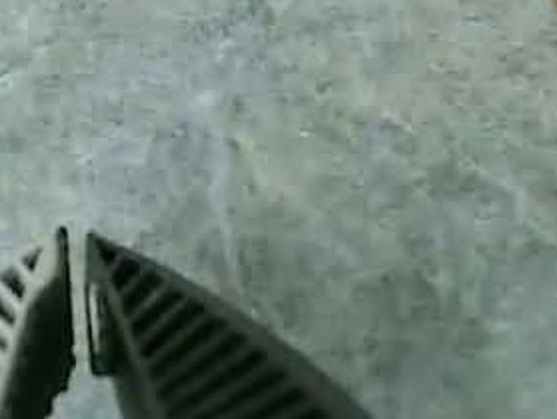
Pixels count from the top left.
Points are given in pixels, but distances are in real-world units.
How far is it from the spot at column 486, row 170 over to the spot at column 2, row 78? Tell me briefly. Looks like 3.9 inches.
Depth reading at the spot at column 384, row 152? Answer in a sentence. I'd estimate 7.1 inches.
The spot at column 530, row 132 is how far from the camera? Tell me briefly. Around 7.2 inches.
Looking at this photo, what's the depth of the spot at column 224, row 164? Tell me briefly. Depth: 7.0 inches.
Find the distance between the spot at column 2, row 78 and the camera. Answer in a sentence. I'd estimate 7.1 inches.
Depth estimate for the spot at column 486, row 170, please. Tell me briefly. Depth: 7.1 inches.
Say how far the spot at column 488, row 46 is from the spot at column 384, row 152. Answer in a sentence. That's roughly 1.3 inches.
